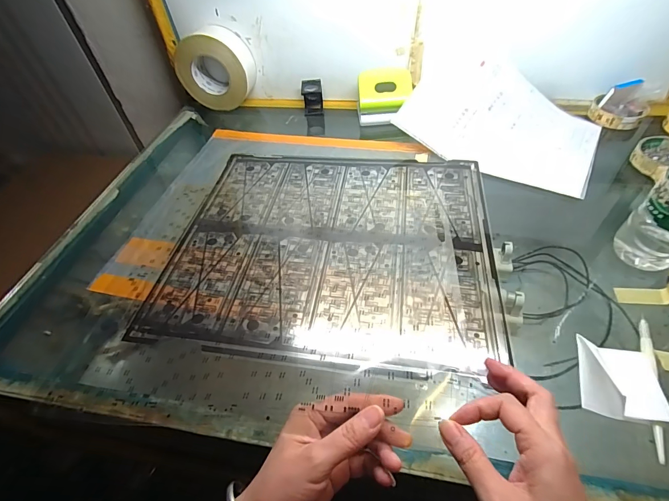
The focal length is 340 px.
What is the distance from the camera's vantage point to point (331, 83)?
2.294ft

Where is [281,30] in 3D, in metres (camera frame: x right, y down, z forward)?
(-0.101, -0.417, 0.653)

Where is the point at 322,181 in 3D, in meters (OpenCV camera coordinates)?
(-0.019, -0.109, 0.549)

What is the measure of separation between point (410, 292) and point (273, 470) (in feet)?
0.749

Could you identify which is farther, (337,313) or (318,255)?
(318,255)

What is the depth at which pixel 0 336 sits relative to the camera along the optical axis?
42.3 cm

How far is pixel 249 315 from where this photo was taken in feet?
1.293

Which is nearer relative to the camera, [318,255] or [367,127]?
[318,255]

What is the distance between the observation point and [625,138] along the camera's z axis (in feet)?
1.996

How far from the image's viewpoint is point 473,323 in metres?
0.368

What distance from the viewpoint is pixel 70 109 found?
1010 mm

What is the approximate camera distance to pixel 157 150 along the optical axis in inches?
26.44

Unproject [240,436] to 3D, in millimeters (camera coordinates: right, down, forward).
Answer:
(-87, 172, 318)

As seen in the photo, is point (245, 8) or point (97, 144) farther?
point (97, 144)

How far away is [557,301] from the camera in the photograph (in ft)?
1.871

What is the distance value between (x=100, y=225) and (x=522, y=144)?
2.321 feet

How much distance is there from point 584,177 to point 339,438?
51.7 centimetres

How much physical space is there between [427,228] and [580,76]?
1.575 ft

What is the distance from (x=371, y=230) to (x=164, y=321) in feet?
0.910

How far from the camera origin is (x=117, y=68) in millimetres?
824

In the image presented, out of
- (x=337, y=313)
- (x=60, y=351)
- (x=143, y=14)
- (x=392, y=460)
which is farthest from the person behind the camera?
(x=143, y=14)

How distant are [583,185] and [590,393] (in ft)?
1.062

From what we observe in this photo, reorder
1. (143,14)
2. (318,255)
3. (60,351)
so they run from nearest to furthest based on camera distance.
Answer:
1. (318,255)
2. (60,351)
3. (143,14)
